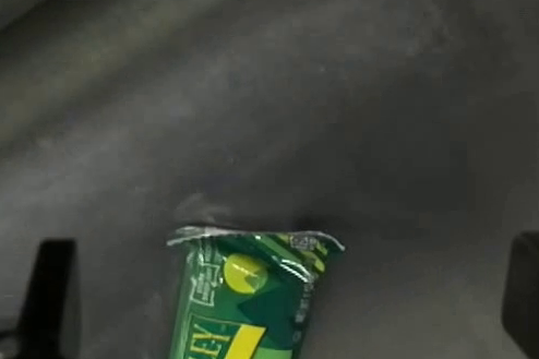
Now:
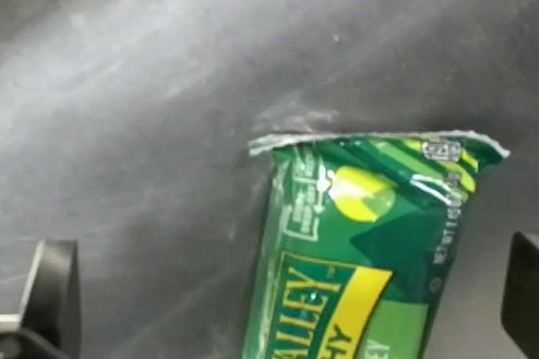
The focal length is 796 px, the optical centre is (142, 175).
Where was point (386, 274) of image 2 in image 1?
[262, 329]
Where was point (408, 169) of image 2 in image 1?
[278, 255]
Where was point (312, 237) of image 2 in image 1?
[210, 303]
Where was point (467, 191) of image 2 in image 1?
[318, 272]
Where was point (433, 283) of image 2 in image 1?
[296, 335]
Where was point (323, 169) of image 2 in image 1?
[218, 256]
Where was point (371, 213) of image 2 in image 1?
[251, 287]
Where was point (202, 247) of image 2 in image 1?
[136, 303]
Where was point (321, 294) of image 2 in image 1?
[216, 343]
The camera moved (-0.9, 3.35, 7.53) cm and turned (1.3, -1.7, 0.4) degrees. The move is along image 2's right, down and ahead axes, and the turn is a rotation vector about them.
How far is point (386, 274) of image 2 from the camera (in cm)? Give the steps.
Match in image 1: (262, 329)
Lens distortion: small
Without the rotation = (262, 329) rotated by (-1.3, 1.7, -0.4) degrees = (288, 348)
Shift in x = 288 - 386 = -98 px
Pixels from centre = 288 - 142 = 146 px
Depth = (focal length × move right - pixels from centre × move ahead) / shift = (796 × (-0.9) - 146 × 7.53) / (-98) = (-716.4 - 1099.38) / (-98) = -1815.78 / (-98) = 18.5 cm
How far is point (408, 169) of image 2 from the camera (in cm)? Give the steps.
Match in image 1: (278, 255)
Lens distortion: small
Without the rotation = (278, 255) rotated by (-1.3, 1.7, -0.4) degrees = (303, 273)
Shift in x = 303 - 408 = -105 px
Pixels from centre = 303 - 142 = 161 px
Depth = (focal length × move right - pixels from centre × move ahead) / shift = (796 × (-0.9) - 161 × 7.53) / (-105) = (-716.4 - 1212.33) / (-105) = -1928.73 / (-105) = 18.4 cm
